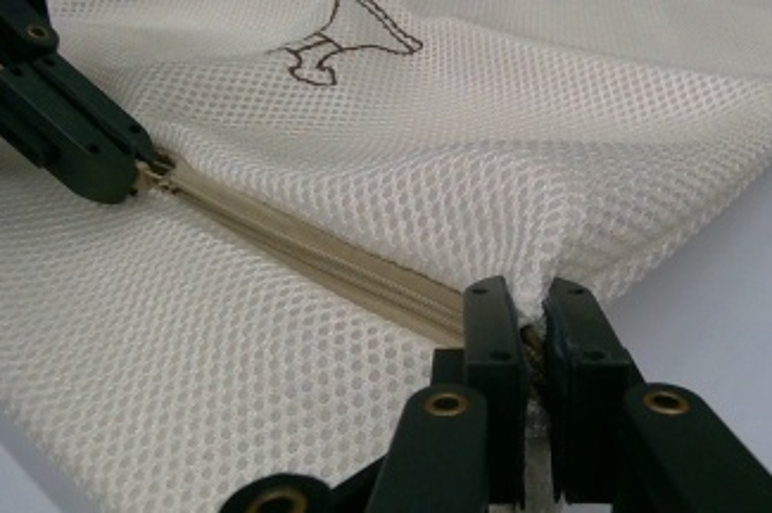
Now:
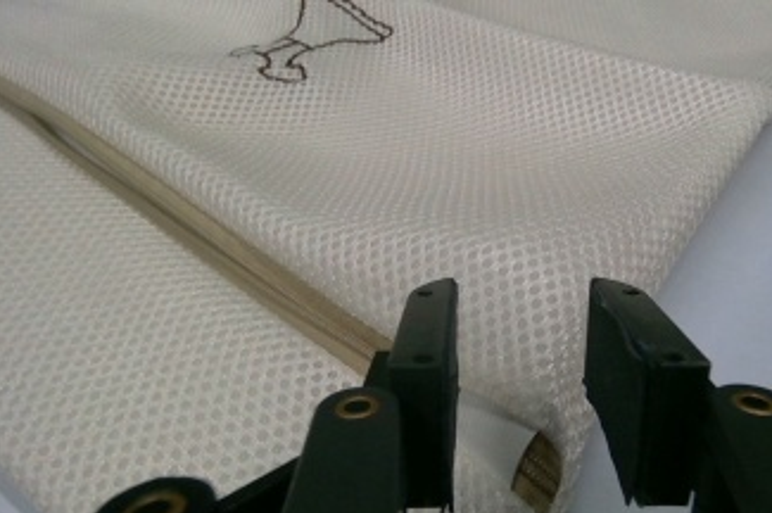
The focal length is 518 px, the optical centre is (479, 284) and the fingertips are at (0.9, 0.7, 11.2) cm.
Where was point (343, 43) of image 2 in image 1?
[374, 50]
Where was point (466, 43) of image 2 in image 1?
[495, 57]
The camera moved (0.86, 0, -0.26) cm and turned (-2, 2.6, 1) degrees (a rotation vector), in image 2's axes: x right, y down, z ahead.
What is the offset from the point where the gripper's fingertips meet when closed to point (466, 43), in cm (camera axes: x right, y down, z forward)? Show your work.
Same point in image 1: (495, 57)
Lens distortion: small
Without the rotation = (495, 57) rotated by (2, -2.6, -1) degrees = (467, 35)
Parallax in y = 35 - 43 = -8 px, too small to triangulate
Depth ≈ 26.5 cm
Right of the camera = (x - centre x) · depth / focal length = (466 - 479) · 26.5 / 518 = -0.7 cm
Down from the camera = (y - centre y) · depth / focal length = (43 - 284) · 26.5 / 518 = -12.3 cm
From the fingertips = (right, down, depth) - fingertips = (-0.7, -12.3, 26.5) - (0.9, 0.7, 11.2) = (-1.6, -13.0, 15.3) cm
Is that point where the fingertips would close? no
